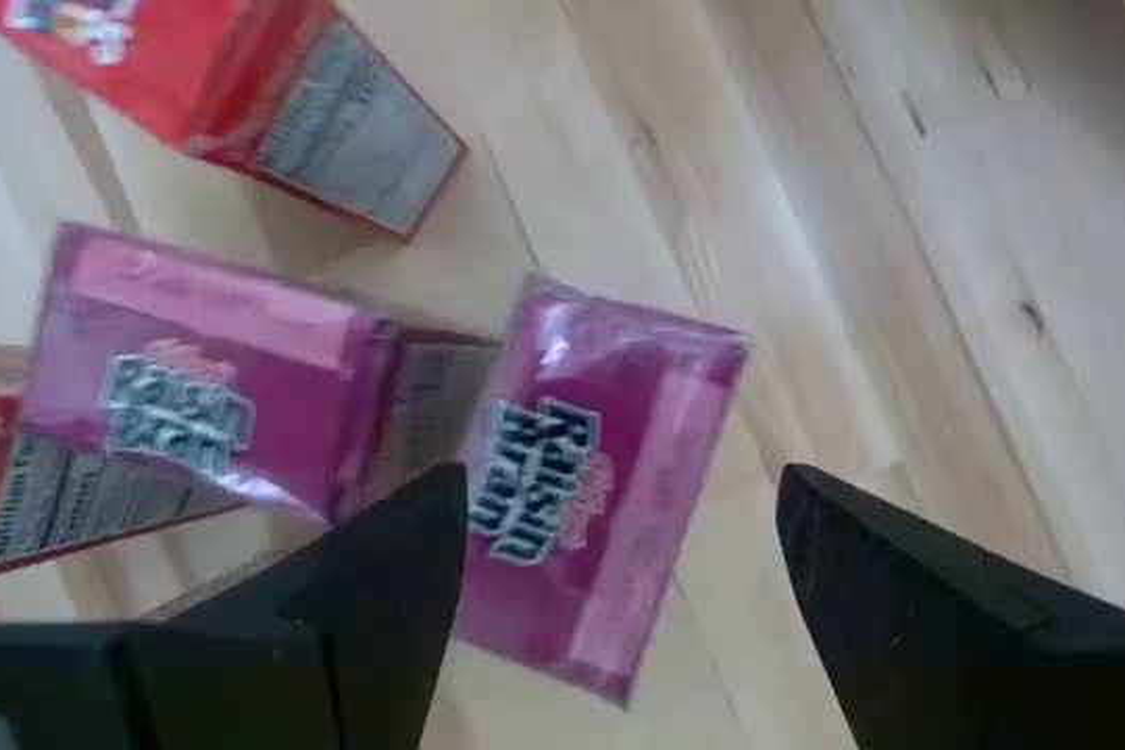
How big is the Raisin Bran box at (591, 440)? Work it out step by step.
True size ~ 6.6 cm
Edges: (515, 660), (639, 306)
Size in pixels = sqrt((639 - 515)**2 + (660 - 306)**2) = 375 px
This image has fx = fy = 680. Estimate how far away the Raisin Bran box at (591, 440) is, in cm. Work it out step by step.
Depth = focal length * true size / size in pixels = 680 * 6.6 / 375 = 12.0 cm
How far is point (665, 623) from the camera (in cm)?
23.1
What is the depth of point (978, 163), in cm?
22.1
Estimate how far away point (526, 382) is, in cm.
11.8
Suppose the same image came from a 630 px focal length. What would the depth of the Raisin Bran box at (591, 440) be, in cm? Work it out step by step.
Depth = focal length * true size / size in pixels = 630 * 6.6 / 375 = 11.1 cm
